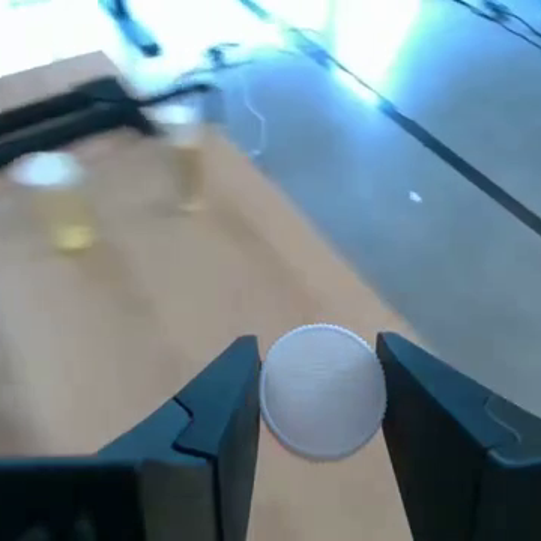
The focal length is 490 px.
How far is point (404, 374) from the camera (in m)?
0.084
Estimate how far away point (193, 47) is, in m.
2.300
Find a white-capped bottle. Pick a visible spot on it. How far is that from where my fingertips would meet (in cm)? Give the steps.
Where the fingertips would meet: at (322, 354), depth ≈ 10.9 cm
White-capped bottle: at (322, 389), depth ≈ 9.2 cm
Forward = object depth - fingertip depth = 9.2 - 10.9 = -1.7 cm
Right of the fingertips ≈ -0.2 cm
Down from the fingertips ≈ 0.4 cm
Distance = √(forward² + right² + down²) = √((-1.7)² + (-0.2)² + 0.4²) = 1.8 cm
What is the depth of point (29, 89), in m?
0.641
